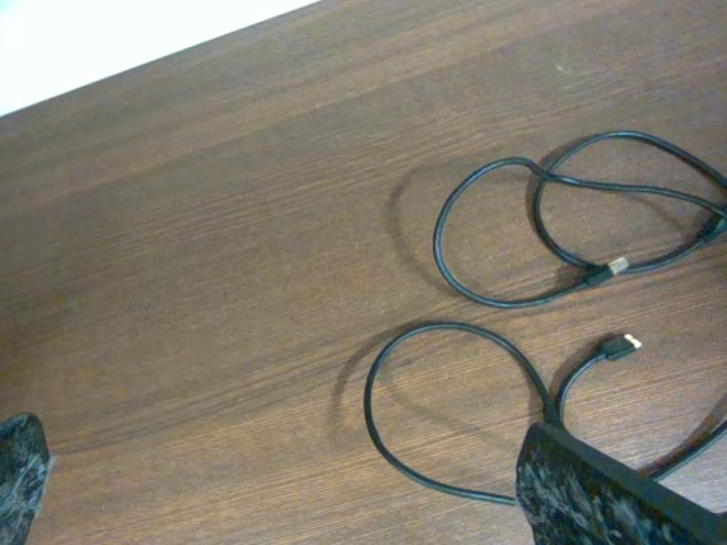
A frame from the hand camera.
Operator: Relative to the hand, does the small plug @ x=618, y=347 fall on the left or right?
A: left B: right
Robot: B
Operator: How far in front of the end effector tip, along its axis, is the small plug @ x=618, y=347?
A: 0.076 m B: 0.163 m C: 0.111 m D: 0.239 m
Robot: D
